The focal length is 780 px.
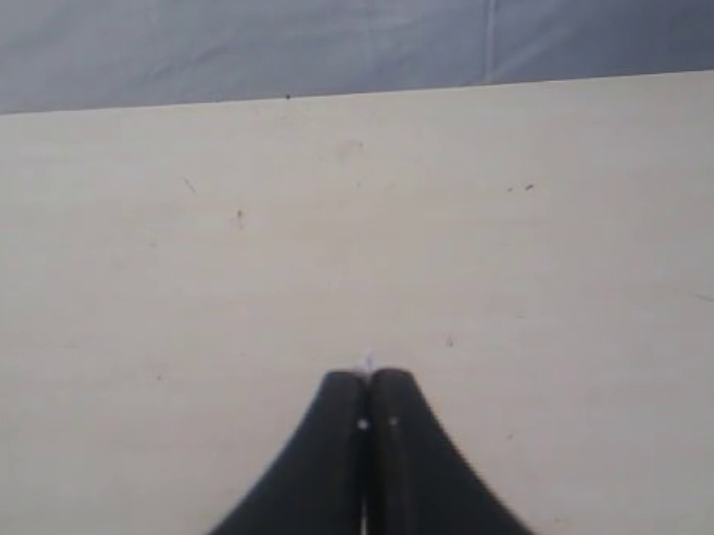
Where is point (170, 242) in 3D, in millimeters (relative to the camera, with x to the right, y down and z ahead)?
(-120, -16, 506)

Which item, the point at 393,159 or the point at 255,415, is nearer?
the point at 255,415

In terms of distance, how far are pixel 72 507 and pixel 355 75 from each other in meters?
0.585

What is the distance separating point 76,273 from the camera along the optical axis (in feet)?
1.597

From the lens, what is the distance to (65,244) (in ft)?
1.679

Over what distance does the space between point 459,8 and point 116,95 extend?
37.7 centimetres

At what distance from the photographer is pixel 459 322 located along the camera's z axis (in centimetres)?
42.7

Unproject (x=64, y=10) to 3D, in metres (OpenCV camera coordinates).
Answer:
(-0.296, -0.261, 0.788)

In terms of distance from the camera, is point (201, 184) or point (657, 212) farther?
point (201, 184)

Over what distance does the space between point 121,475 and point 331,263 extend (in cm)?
17.7

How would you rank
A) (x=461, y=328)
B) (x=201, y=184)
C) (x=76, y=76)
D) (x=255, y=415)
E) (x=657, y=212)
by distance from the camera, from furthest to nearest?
1. (x=76, y=76)
2. (x=201, y=184)
3. (x=657, y=212)
4. (x=461, y=328)
5. (x=255, y=415)

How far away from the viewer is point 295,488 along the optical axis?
84 millimetres

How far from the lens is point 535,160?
1.859 feet

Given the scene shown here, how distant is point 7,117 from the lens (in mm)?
676

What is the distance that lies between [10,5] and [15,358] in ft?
1.644

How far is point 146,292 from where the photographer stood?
0.466 meters

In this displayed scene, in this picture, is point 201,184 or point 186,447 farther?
point 201,184

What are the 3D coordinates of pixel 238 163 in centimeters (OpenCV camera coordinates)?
(-9.0, -7.8, 58.8)

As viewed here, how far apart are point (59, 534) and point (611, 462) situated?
0.777 ft

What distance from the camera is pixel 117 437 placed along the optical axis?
377mm

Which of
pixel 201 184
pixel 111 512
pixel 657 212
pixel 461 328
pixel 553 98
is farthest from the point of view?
pixel 553 98

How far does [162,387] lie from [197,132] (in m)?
0.292

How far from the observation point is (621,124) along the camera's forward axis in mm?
606
